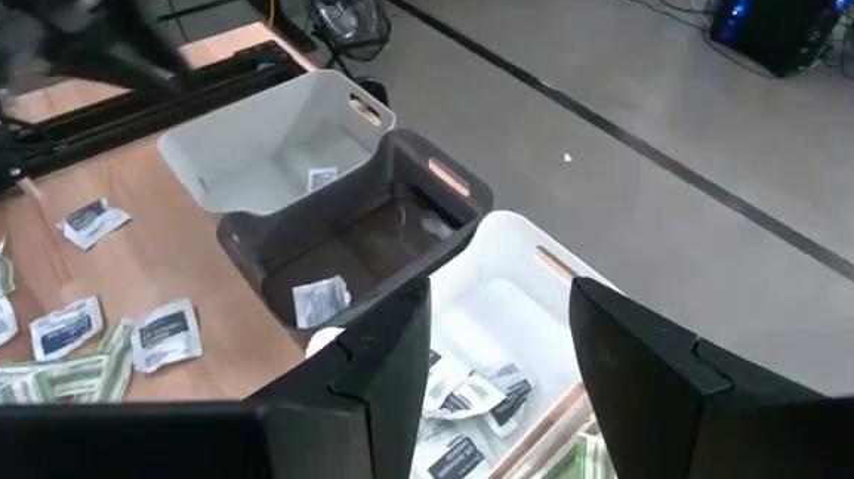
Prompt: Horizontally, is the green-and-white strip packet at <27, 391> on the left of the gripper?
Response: yep

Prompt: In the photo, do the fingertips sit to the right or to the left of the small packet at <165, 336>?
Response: right

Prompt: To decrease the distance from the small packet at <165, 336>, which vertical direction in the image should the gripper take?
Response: down

